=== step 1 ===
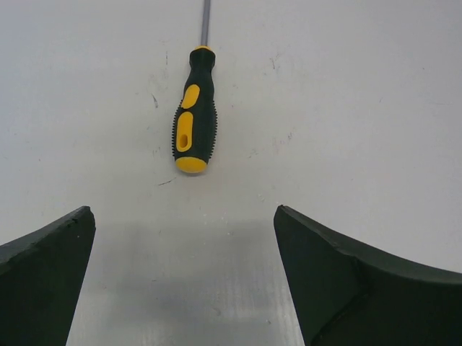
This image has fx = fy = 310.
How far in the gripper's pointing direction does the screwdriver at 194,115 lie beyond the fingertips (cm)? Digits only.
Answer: 7.8
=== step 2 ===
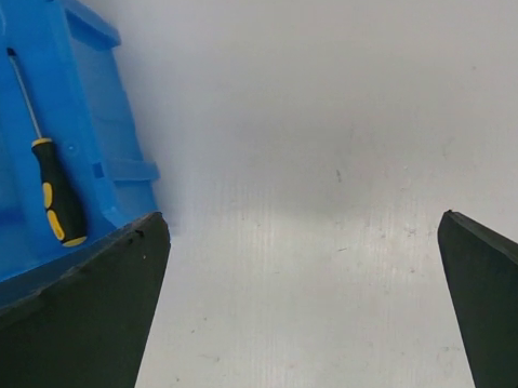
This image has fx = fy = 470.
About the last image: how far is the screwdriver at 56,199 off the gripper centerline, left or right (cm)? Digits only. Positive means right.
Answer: -22.7
